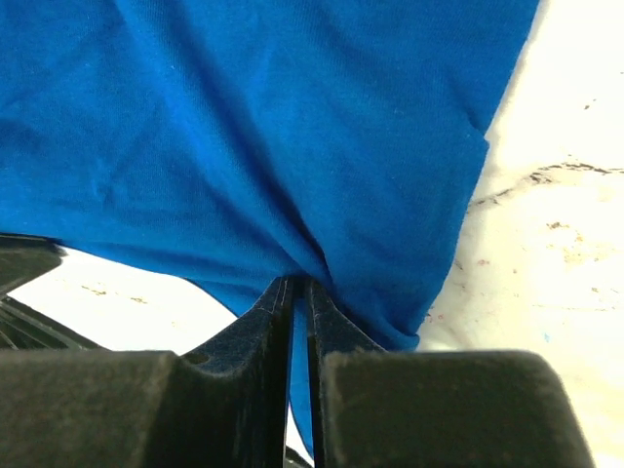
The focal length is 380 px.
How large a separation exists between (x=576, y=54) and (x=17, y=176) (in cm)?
17.8

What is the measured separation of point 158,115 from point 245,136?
3.5 centimetres

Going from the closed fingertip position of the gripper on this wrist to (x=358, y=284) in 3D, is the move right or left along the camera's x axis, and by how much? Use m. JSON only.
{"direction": "right", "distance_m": 0.020}

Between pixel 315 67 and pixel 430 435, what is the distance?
91 millimetres

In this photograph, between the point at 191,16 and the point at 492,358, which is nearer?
the point at 492,358

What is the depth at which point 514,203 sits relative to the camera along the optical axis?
0.101 m

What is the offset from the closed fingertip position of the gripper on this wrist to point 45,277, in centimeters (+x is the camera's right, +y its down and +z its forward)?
(-20.4, 1.2, 14.4)

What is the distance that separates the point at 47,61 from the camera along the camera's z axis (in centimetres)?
12.9

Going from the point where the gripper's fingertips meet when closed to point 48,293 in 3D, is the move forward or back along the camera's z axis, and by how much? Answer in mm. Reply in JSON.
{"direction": "forward", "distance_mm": 159}

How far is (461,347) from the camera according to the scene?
0.133 metres

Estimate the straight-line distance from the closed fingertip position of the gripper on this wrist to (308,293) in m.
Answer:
0.024

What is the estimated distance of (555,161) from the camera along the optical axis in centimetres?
9.2

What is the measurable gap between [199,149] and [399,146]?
67 mm

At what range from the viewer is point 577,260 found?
100 mm

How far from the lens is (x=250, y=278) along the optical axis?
146 millimetres

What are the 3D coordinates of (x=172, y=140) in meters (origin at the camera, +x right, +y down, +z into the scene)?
(-0.049, -0.033, 0.131)

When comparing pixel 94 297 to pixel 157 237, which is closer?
pixel 157 237

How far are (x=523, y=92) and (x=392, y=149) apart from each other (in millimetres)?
32

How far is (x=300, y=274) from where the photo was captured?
13.7 centimetres

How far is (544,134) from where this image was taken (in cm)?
9.0

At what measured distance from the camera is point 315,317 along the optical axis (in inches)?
3.94

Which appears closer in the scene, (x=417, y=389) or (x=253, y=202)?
(x=417, y=389)

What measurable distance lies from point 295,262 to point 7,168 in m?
0.113

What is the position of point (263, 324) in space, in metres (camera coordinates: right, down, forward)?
(-0.013, 0.022, 0.096)

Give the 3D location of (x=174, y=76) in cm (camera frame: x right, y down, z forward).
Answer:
(-4.3, -4.9, 11.6)

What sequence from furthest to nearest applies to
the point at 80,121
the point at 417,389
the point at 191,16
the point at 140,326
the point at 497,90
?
1. the point at 140,326
2. the point at 80,121
3. the point at 191,16
4. the point at 497,90
5. the point at 417,389

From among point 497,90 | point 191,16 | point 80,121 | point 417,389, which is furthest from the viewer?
point 80,121
